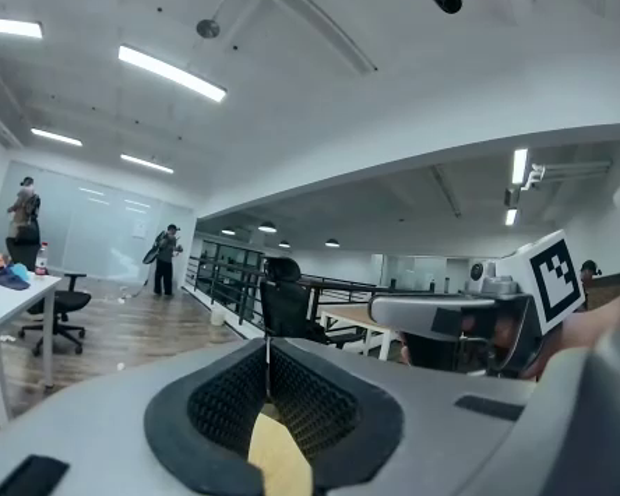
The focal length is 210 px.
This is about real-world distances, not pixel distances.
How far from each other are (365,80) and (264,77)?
1444 millimetres

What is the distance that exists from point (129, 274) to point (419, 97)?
648.9 centimetres

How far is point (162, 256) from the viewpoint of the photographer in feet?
13.371

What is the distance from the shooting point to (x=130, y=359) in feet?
4.627

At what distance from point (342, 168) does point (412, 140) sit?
2.482ft

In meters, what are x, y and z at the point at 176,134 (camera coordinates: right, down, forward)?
(-3.035, -2.679, 3.922)

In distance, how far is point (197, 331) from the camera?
263.3cm

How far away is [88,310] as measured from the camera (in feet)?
6.292

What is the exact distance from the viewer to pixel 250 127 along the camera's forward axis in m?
3.727

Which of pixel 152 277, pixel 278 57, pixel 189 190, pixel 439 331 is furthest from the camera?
pixel 189 190

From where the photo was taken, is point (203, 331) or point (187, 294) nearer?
point (203, 331)

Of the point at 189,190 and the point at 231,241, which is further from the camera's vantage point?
the point at 231,241

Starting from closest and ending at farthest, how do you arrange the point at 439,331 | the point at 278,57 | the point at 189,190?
1. the point at 439,331
2. the point at 278,57
3. the point at 189,190

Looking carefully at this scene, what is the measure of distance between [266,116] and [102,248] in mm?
4943

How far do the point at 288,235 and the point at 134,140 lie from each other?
17.688 ft

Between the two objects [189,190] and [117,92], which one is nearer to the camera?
[117,92]

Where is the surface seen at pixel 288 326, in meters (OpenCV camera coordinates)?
(-0.125, 0.490, 1.284)

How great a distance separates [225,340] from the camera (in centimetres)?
261.3

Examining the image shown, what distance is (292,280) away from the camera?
1.243 m

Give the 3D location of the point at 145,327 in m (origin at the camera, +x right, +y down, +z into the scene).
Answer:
(-2.117, 1.108, 2.201)

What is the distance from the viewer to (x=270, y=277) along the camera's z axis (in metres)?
1.306

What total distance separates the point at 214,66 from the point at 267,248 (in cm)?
539.9

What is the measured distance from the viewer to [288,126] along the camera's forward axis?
3050 mm
